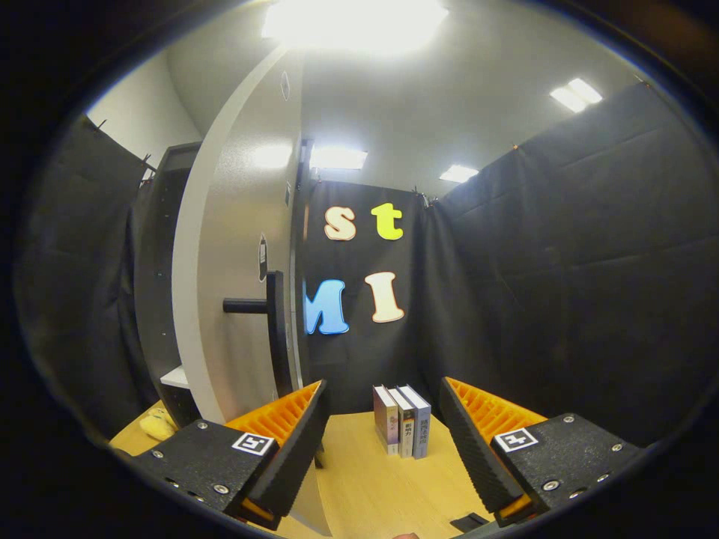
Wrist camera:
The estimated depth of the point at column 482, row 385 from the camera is 82.3 centimeters.
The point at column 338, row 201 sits 133.0 centimeters from the camera.
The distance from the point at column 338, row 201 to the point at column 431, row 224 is 55.9 centimeters.
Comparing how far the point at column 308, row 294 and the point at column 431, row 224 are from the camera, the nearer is the point at column 308, row 294.
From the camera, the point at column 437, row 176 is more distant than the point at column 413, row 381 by 207.3 centimeters.
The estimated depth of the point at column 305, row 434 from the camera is 8.9 centimeters.
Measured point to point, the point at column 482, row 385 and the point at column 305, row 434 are 103.3 centimeters apart.
